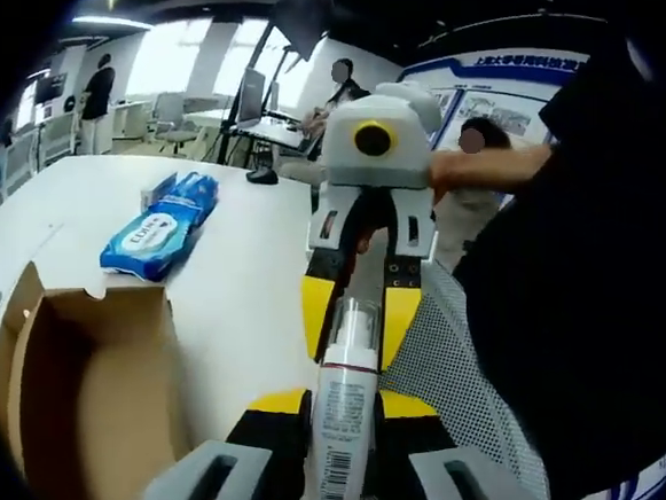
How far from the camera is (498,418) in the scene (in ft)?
0.41

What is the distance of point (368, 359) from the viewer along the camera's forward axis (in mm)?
104

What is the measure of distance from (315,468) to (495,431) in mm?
160

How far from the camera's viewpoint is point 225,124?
0.81 m

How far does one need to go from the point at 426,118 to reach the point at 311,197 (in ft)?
1.80

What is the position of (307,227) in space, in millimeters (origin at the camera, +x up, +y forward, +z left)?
(49, 521, 55)

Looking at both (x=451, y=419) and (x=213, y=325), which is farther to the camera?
(x=213, y=325)

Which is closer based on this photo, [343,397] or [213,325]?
[343,397]

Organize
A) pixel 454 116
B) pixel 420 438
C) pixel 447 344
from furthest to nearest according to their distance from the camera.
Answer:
pixel 454 116
pixel 447 344
pixel 420 438

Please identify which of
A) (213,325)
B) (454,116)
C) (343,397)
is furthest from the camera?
(454,116)

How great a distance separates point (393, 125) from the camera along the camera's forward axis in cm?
13.1

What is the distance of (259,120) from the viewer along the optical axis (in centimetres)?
97.1

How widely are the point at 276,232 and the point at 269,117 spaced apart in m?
1.44

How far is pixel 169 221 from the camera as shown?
0.32 metres

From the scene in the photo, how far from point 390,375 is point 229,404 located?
17.7cm

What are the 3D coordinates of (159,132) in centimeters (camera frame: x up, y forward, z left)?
(138.3, 195.1, 193.1)

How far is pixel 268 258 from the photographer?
0.39 metres

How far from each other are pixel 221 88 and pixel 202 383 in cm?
425.9

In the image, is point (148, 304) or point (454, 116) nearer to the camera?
point (148, 304)

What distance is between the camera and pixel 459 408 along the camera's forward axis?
0.16 meters

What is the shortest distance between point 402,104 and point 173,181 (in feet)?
1.54

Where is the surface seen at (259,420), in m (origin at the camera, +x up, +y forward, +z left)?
(-0.059, 0.067, 0.027)

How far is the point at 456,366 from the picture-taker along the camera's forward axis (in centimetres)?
19.0
